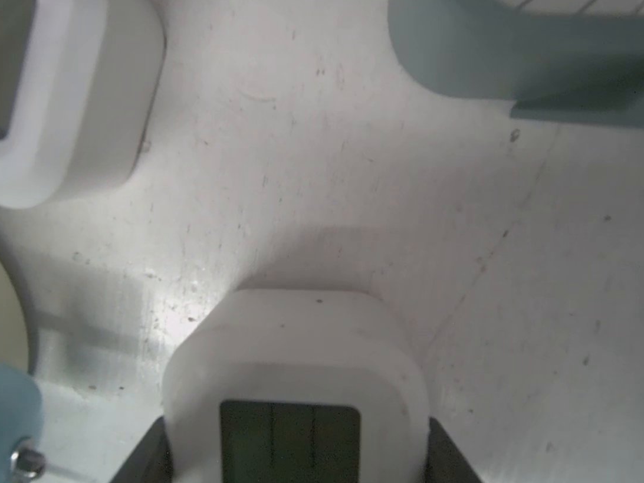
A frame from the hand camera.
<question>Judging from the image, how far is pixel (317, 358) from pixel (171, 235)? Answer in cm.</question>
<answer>Approximately 5.6 cm</answer>
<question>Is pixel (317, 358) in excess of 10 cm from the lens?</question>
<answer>Nope</answer>
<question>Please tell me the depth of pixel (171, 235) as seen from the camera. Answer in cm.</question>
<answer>Approximately 10.5 cm</answer>
